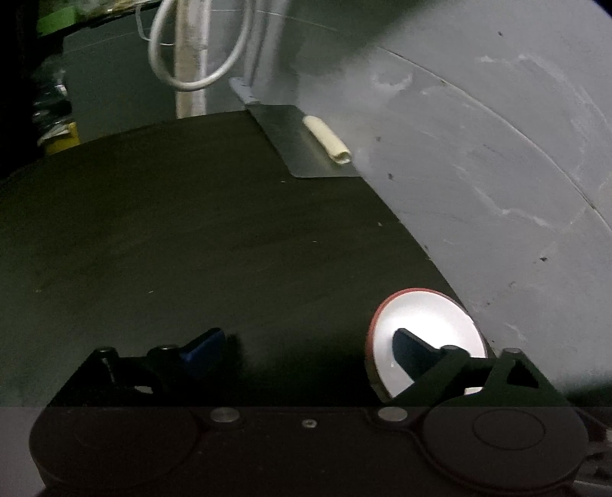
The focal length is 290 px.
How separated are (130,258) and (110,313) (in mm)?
49

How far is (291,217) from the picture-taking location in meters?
0.25

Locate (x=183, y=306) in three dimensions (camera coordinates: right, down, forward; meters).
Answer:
(-0.087, 0.030, 0.182)

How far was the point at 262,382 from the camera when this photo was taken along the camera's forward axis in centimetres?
16.4

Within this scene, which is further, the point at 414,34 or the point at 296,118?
the point at 296,118

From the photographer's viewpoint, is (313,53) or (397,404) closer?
(397,404)

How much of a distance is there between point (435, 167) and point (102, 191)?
319mm

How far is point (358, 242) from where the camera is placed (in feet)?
0.82

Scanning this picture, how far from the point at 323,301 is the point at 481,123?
0.603 feet

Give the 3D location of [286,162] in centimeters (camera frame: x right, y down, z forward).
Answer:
(-2.6, -10.9, 29.4)

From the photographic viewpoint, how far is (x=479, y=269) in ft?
0.70

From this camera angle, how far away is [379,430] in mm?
53

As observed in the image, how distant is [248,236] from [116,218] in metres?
0.13

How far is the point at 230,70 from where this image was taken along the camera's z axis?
465 millimetres

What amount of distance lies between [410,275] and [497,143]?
135mm

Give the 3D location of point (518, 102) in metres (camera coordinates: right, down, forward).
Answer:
(0.145, -0.112, 0.135)

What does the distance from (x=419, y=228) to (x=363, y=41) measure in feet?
0.69

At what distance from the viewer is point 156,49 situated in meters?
0.30

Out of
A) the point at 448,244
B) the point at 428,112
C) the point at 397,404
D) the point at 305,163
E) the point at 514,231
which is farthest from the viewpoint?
the point at 305,163

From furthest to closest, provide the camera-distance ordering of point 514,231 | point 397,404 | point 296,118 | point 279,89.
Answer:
point 279,89 > point 296,118 > point 514,231 > point 397,404

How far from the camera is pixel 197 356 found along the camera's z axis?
0.12 metres

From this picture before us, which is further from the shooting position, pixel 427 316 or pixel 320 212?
pixel 320 212

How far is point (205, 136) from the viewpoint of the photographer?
12.15 inches
